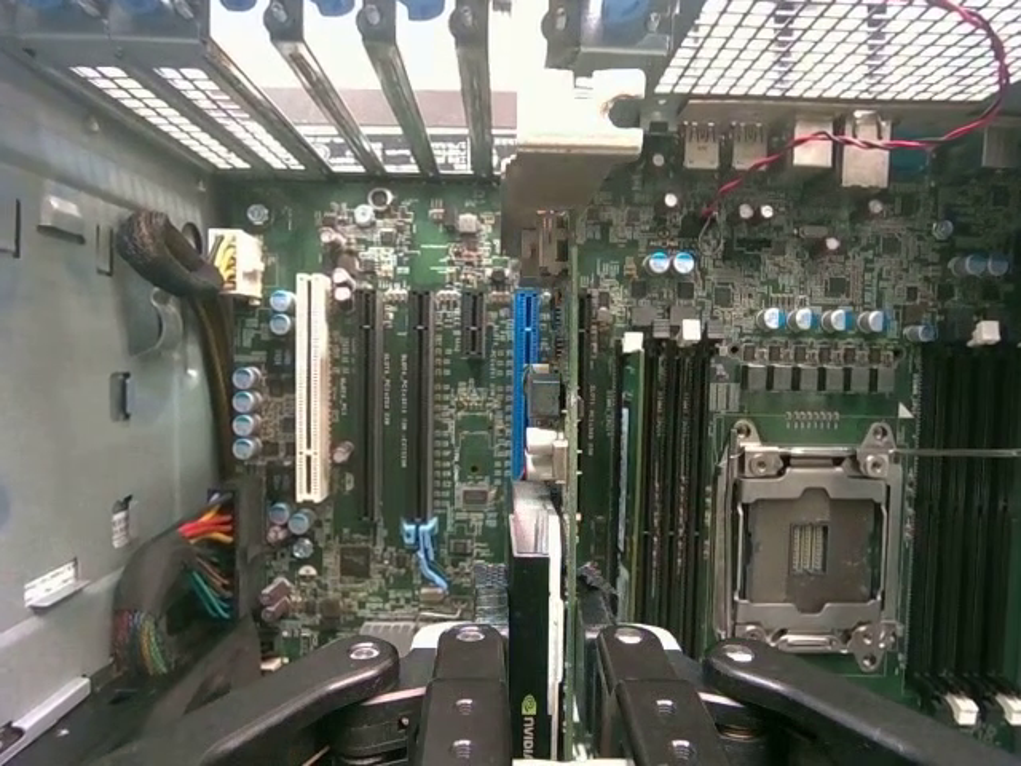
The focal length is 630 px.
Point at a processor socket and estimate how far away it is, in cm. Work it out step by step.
Position in the image: (804, 552)
Opposite edges: (717, 543), (898, 547)
Apparent span = √((898 - 717)² + (547 - 543)²) = 181 px
Physical span ≈ 7.5 cm
Distance from the camera = focal length × physical span / apparent span = 630 × 7.5 / 181 = 26.1 cm
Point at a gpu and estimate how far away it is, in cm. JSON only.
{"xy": [533, 597], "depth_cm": 11.9}
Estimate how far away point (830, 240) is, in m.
0.23
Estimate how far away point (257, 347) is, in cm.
24.6
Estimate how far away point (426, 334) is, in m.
0.24
